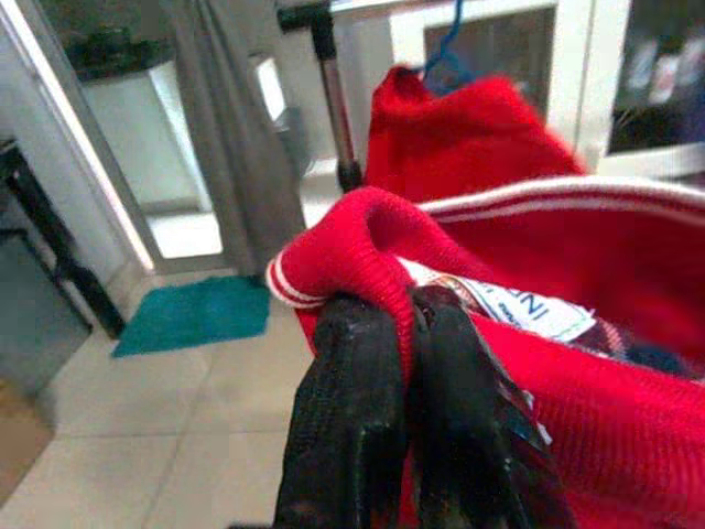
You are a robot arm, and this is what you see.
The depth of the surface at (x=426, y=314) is 78 millimetres.
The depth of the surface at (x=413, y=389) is 71 millimetres.
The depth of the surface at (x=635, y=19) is 835 millimetres.
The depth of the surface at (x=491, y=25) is 830 millimetres.
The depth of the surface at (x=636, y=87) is 904 millimetres.
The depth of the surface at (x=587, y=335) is 98 millimetres.
